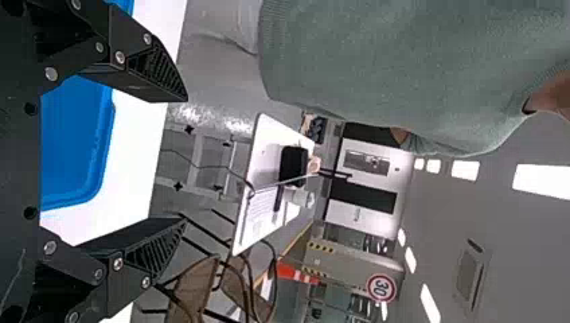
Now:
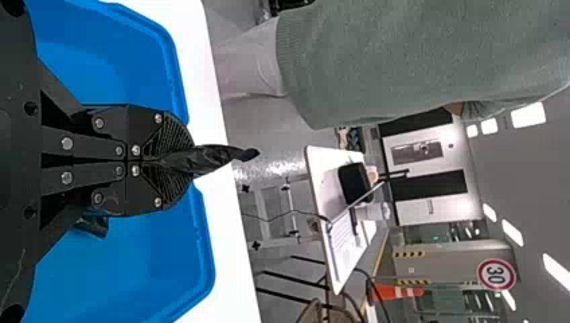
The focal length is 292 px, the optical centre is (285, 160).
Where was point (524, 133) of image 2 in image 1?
[457, 183]
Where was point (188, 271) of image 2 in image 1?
[74, 173]
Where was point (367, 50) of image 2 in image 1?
[342, 46]
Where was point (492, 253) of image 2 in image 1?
[388, 271]
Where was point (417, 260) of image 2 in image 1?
[326, 255]
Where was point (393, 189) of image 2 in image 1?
[332, 187]
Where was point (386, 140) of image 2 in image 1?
[345, 141]
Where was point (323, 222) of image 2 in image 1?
[247, 188]
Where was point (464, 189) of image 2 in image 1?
[391, 210]
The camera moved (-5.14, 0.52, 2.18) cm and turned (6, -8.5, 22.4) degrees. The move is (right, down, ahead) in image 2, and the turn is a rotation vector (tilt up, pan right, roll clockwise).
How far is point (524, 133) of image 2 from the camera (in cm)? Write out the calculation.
Same point in image 1: (457, 183)
Lens distortion: small
Without the rotation = (457, 183) rotated by (-6, 8.5, -22.4) degrees = (522, 133)
Parallax in x = 522 - 524 = -2 px, too small to triangulate
Depth by eye ~ 442.1 cm
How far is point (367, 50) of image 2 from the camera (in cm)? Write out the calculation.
Same point in image 1: (342, 46)
Lens distortion: small
Without the rotation = (342, 46) rotated by (-6, 8.5, -22.4) degrees = (342, 56)
Parallax in x = 342 - 367 = -25 px
Pixels from centre = 342 - 285 = 57 px
Depth = (focal length * move right - pixels from centre * move ahead) / parallax = (292 * (-5.14) - 57 * 2.18) / (-25) = (-1500.88 - 124.26) / (-25) = -1625.14 / (-25) = 65.0 cm
